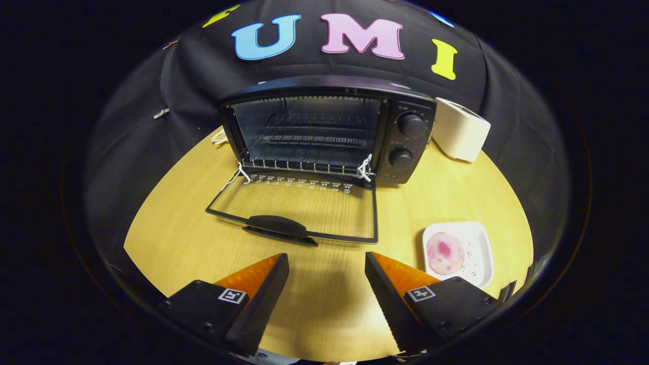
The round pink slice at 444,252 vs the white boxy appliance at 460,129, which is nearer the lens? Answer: round pink slice
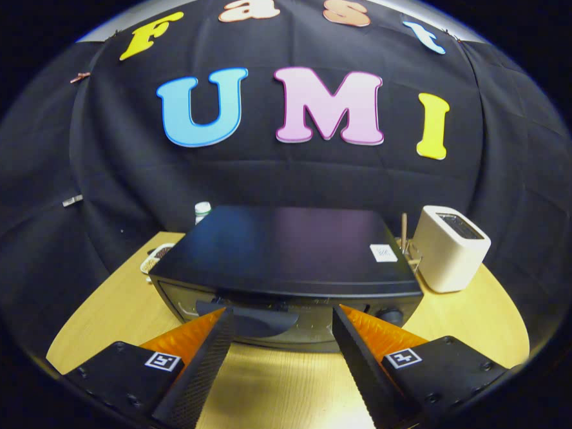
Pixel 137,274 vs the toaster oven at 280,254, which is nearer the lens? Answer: toaster oven at 280,254
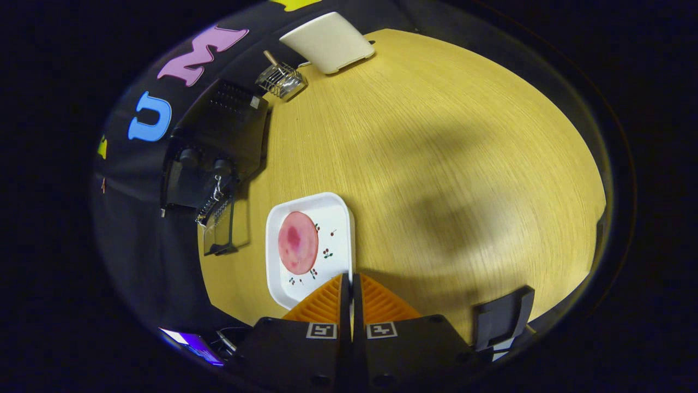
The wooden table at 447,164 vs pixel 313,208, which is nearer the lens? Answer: wooden table at 447,164
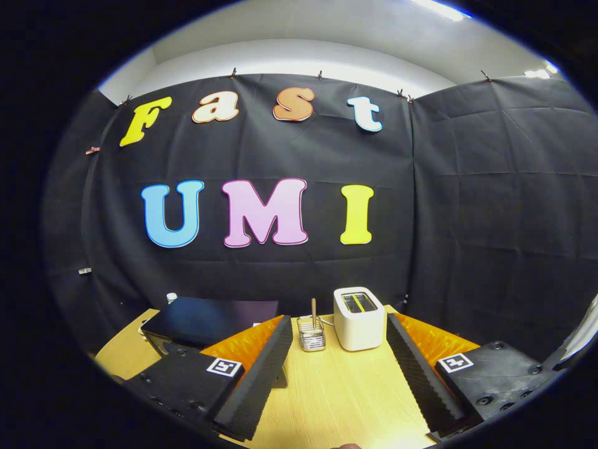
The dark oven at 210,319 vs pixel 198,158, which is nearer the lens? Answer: dark oven at 210,319
